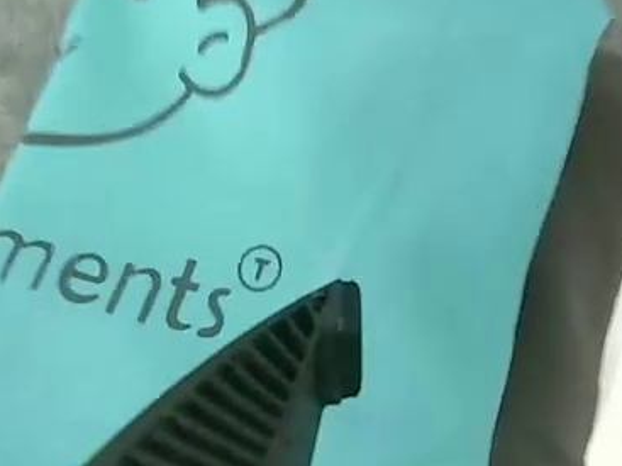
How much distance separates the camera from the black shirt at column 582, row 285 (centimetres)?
19 cm

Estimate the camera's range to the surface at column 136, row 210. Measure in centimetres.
21 cm

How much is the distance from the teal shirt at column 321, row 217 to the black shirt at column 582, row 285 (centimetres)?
7 cm

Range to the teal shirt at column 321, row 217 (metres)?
0.19 m

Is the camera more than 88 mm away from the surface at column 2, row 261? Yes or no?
yes

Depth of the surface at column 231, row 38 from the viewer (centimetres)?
20 cm

